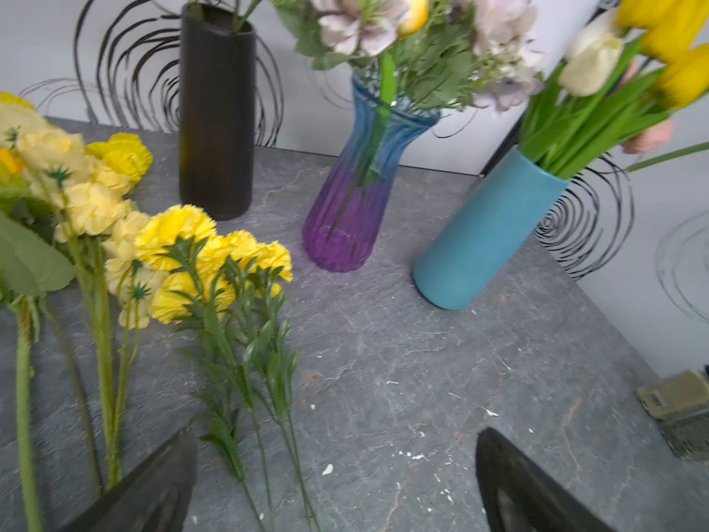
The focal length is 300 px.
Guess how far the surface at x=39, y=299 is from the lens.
261 mm
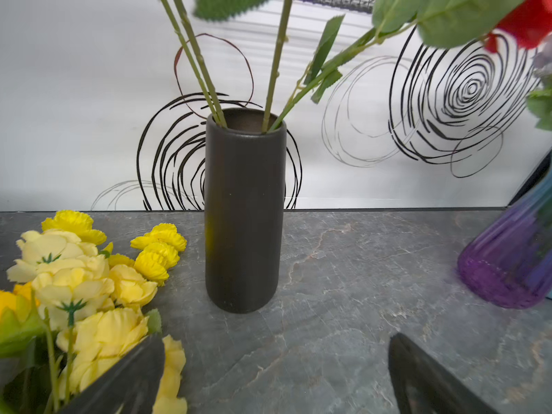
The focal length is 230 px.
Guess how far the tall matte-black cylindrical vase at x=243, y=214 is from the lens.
215 mm
